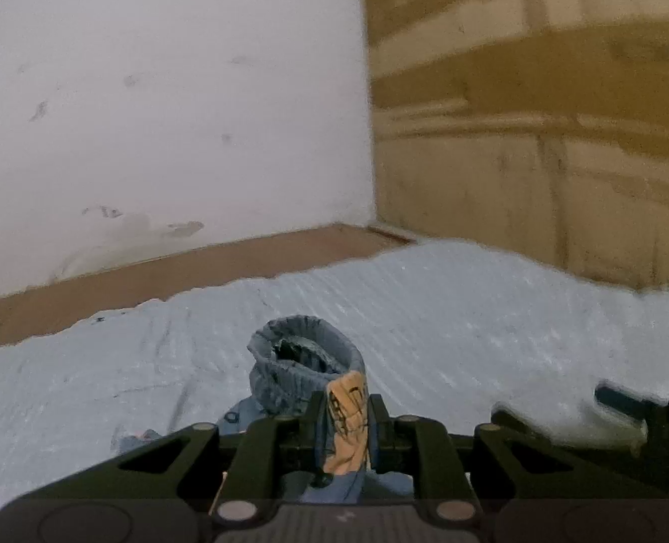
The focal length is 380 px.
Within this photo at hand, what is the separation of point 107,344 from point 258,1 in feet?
4.523

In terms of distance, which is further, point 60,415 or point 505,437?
point 60,415

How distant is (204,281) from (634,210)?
1.003 meters

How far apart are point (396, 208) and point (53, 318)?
121.1cm

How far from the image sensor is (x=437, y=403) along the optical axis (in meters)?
0.301

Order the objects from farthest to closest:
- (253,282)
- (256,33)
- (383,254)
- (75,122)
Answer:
1. (256,33)
2. (75,122)
3. (383,254)
4. (253,282)

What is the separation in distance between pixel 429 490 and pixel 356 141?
59.58 inches

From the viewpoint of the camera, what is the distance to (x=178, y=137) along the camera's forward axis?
123.1cm

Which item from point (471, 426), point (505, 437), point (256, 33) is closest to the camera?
point (505, 437)

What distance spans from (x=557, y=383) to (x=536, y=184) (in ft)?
1.986

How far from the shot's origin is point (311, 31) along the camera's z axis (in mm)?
1282

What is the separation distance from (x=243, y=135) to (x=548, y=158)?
3.431ft

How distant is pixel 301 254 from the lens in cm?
112.0

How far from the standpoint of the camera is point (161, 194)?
1.262 metres

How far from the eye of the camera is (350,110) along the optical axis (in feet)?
4.654

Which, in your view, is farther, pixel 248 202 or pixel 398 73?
pixel 248 202

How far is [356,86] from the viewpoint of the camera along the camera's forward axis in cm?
140.2

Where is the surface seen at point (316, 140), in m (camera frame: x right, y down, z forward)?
(-0.074, -0.520, 1.409)

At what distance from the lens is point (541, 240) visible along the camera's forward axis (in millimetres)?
770

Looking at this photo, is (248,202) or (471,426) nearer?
(471,426)

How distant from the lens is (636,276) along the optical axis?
0.536m

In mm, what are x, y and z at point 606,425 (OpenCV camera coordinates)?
(227, 121, 228)

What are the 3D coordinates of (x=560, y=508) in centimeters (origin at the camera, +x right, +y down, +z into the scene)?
(4.0, 4.1, 4.7)
